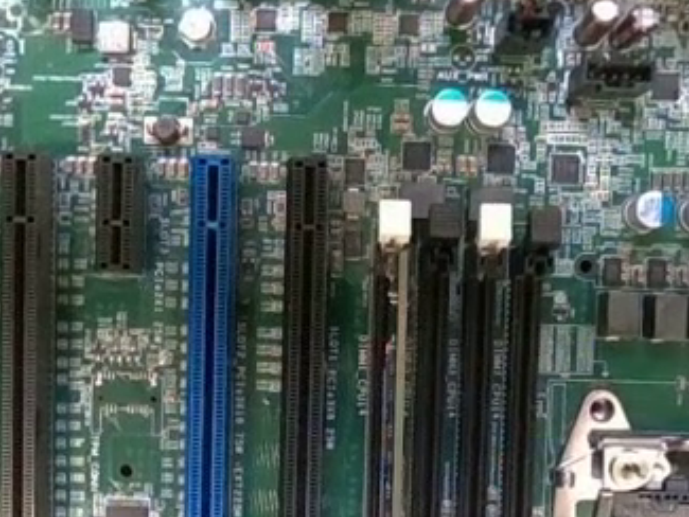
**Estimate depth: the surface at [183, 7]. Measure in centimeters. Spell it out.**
nineteen centimetres

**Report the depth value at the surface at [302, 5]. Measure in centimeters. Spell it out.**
nineteen centimetres

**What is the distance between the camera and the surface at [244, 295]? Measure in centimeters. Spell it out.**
nineteen centimetres

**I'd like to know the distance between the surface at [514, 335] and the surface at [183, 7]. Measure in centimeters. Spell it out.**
ten centimetres

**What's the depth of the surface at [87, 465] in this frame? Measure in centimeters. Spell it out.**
eighteen centimetres

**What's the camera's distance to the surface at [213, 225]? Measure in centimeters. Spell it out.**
eighteen centimetres

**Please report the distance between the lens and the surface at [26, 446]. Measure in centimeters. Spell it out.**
eighteen centimetres

